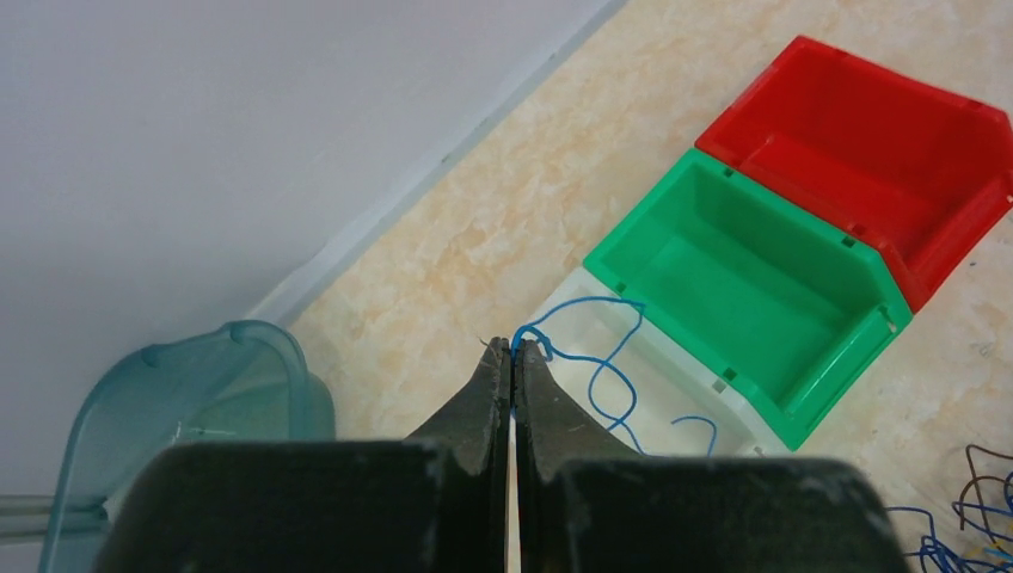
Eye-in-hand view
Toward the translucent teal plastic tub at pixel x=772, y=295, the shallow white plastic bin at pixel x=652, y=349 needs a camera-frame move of 10.8 centimetres right, 3.4 centimetres up and 5.9 centimetres forward.
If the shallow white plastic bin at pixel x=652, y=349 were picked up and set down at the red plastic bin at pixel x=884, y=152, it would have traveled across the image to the right.
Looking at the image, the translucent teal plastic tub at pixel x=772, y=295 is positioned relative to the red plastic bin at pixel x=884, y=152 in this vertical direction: down.
